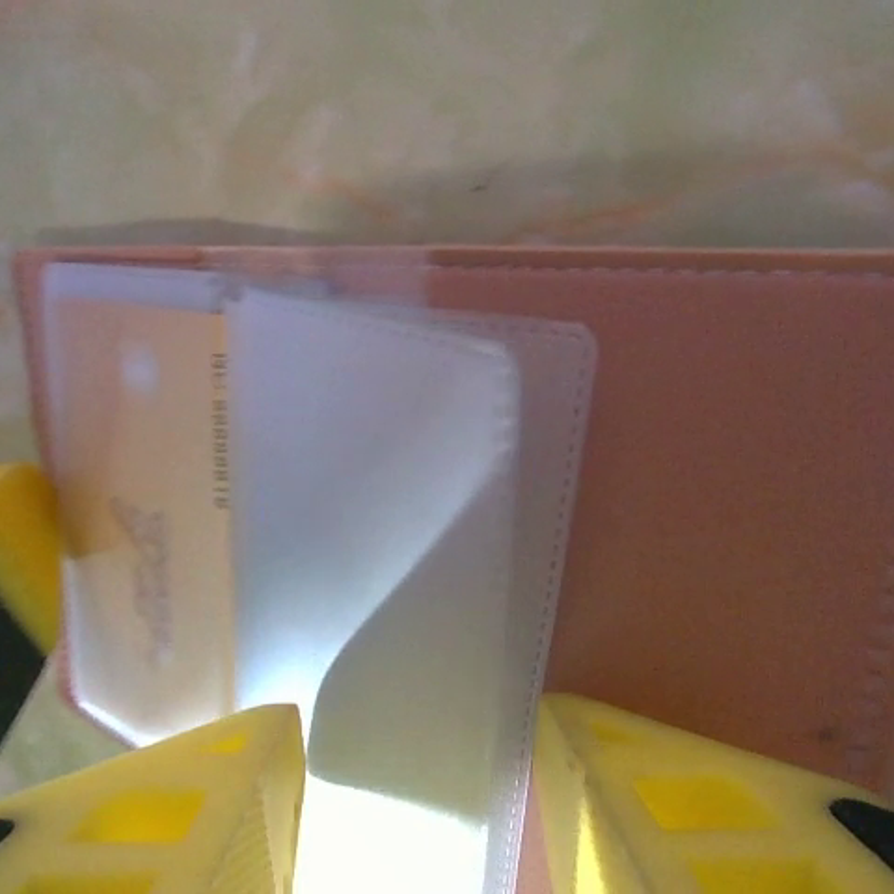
Someone faces the lens and wants the bent sleeve leaf at <399, 561>. Starting from the tan credit card at <140, 505>, which way should they reach, their right or left?

Left.

If the tan credit card at <140, 505> and the bent sleeve leaf at <399, 561> got mixed up and traded places, where would the tan credit card at <140, 505> sit relative to the bent sleeve leaf at <399, 561> afterward, right or left?

Right.

